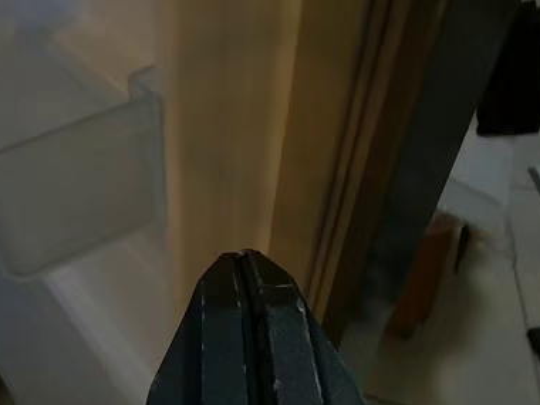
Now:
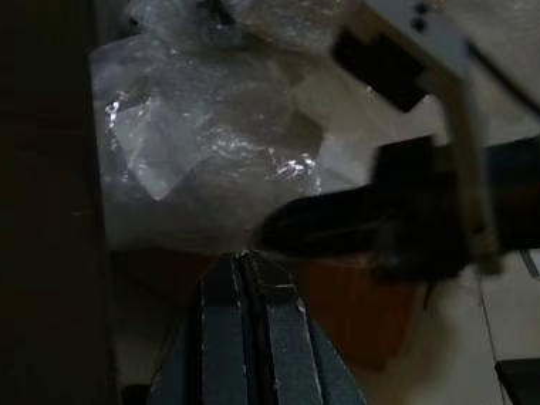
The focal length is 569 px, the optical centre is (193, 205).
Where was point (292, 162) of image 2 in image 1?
hidden
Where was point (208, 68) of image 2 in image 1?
hidden
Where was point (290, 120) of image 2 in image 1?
hidden
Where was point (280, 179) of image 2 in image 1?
hidden
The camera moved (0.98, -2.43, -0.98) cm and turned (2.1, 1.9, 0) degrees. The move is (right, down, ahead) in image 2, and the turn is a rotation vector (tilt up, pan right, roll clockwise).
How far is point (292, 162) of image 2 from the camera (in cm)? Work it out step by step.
Same point in image 1: hidden, so can't triangulate
Estimated depth ~ 63.8 cm
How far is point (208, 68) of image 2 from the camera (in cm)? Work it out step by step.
Same point in image 1: hidden, so can't triangulate
Estimated depth ~ 69.7 cm
